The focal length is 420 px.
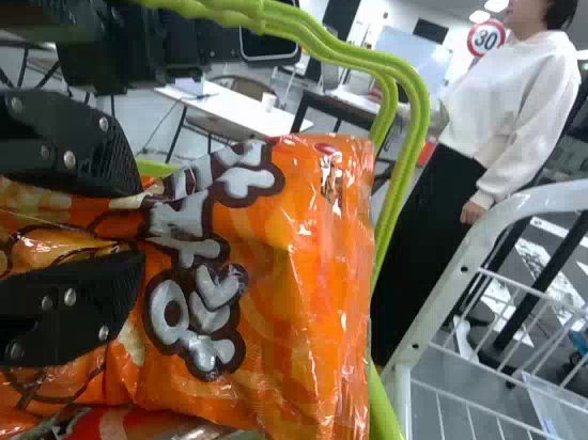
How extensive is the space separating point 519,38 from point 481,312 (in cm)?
161.2

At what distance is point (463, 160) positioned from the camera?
1.498 m

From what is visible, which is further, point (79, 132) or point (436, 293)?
point (436, 293)

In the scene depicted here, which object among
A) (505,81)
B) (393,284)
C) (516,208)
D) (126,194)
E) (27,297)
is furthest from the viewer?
(393,284)

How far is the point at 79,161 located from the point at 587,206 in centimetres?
28.3

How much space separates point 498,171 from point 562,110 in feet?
0.798

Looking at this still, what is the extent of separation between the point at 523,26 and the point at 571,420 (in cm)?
154.5

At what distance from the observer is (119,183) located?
154mm

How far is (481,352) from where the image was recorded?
6.921 ft

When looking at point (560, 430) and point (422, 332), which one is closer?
point (422, 332)

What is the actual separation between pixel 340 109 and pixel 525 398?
1.566 m

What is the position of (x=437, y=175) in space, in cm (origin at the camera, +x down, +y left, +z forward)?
(-16.7, -54.0, 159.4)

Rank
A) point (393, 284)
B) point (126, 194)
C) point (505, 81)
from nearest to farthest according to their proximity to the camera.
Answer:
point (126, 194), point (505, 81), point (393, 284)

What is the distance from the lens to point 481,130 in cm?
143.5

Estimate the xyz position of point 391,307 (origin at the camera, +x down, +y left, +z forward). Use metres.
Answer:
(0.381, -0.425, 1.836)

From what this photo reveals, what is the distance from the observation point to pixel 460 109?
4.987ft

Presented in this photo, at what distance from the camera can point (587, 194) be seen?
261mm

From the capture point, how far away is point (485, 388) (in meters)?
1.892

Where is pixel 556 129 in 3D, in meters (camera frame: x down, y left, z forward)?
(-0.271, -0.784, 1.265)

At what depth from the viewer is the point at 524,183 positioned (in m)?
1.329

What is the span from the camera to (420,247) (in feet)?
5.477

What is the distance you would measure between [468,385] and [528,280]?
1.762 metres

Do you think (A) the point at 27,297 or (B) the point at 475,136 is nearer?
(A) the point at 27,297
